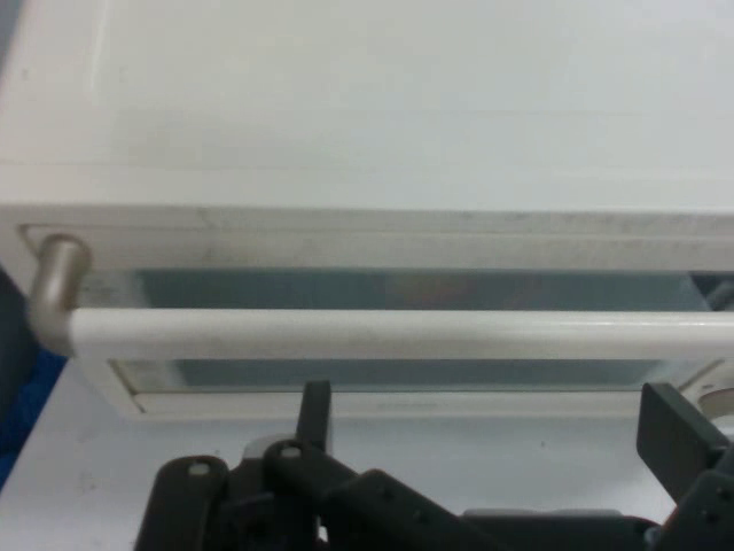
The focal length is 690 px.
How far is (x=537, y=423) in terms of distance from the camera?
1.888 ft

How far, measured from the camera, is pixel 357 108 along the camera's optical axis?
1.066ft

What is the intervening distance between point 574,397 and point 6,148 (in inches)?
16.60

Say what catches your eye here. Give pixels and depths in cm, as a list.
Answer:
- handle bar [390,333]: 29.1 cm

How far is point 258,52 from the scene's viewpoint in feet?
1.11

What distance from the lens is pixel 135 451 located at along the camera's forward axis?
0.54m

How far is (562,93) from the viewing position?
0.34m

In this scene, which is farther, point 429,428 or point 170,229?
point 429,428

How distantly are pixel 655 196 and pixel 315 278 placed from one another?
0.16 metres

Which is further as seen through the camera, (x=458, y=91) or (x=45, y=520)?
(x=45, y=520)

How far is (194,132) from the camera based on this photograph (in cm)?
31.3

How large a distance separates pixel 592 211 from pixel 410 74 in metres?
0.11

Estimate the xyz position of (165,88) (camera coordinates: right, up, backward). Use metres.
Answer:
(-0.094, 0.086, -0.324)

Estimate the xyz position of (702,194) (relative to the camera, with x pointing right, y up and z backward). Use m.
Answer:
(0.149, 0.036, -0.312)

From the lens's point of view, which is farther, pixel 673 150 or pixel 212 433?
pixel 212 433

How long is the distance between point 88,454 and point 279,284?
0.975 feet

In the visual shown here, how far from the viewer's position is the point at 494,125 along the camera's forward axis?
12.76 inches

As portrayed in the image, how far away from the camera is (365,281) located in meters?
0.34
